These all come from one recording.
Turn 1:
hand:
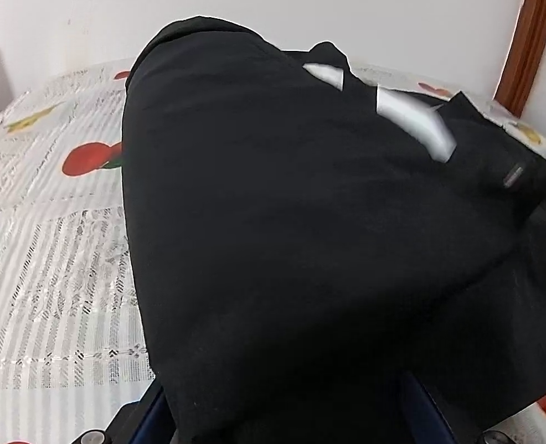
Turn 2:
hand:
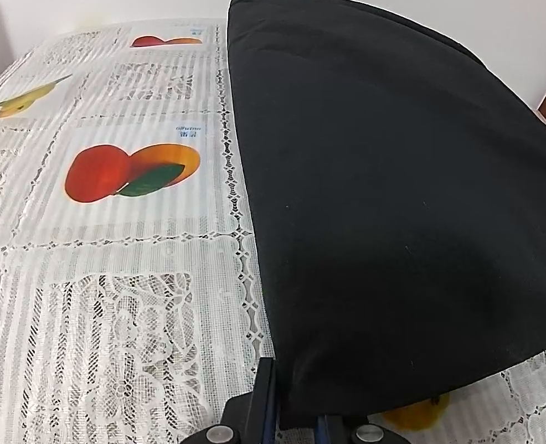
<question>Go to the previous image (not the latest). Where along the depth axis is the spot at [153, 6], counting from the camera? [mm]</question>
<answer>439</answer>
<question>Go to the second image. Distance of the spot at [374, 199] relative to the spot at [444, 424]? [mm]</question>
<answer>101</answer>
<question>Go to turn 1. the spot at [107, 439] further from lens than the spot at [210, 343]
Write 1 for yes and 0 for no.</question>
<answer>0</answer>
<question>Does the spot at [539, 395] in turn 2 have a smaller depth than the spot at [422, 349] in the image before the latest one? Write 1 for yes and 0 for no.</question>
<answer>0</answer>
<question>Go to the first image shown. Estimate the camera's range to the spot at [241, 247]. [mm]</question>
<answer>104</answer>
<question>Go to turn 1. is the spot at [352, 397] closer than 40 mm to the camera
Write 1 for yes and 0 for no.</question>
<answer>0</answer>
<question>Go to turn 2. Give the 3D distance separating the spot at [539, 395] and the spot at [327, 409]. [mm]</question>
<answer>136</answer>
